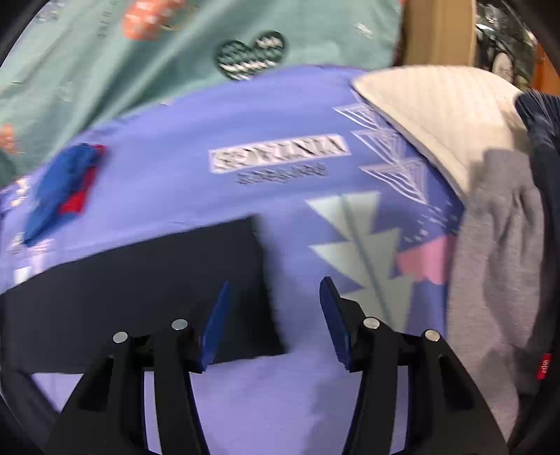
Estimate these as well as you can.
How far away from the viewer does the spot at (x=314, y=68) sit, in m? 0.33 metres
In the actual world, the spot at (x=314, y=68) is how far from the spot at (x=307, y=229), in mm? 341 millimetres
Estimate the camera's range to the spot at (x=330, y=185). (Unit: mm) 242 millimetres
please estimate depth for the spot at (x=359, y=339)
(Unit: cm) 7 centimetres
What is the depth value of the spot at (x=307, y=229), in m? 0.21 metres
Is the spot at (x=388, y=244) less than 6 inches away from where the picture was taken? no
